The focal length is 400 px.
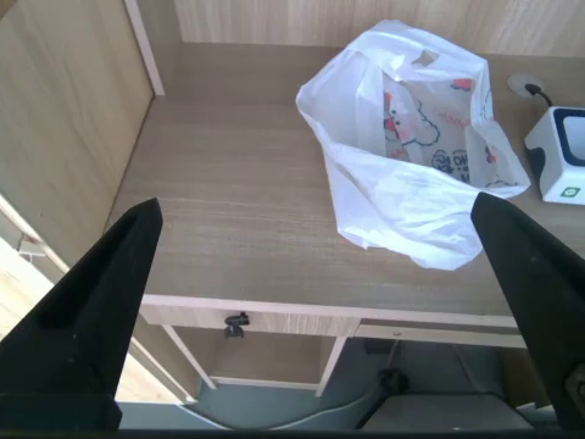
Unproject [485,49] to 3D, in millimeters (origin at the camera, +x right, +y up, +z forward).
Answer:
(325, 286, 701)

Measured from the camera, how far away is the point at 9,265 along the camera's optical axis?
362mm

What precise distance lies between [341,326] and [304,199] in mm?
173

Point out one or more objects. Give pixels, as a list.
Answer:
- bag (412, 159)

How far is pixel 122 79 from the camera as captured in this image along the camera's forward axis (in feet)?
1.677

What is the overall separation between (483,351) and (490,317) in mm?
795

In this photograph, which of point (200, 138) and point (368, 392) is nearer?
point (200, 138)

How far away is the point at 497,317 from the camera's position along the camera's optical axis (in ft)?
1.447

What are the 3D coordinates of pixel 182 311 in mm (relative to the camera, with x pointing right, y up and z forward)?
(-135, -112, 489)

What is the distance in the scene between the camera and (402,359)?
110.3 cm

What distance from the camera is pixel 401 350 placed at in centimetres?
111.7

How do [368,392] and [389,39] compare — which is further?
[368,392]

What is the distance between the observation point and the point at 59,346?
7.4 cm

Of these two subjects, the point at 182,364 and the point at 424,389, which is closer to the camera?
the point at 182,364

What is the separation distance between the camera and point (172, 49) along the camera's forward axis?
0.645 metres

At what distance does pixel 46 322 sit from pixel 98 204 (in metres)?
0.422

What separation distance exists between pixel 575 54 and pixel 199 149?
0.647m

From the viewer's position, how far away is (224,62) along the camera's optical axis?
67.4 centimetres
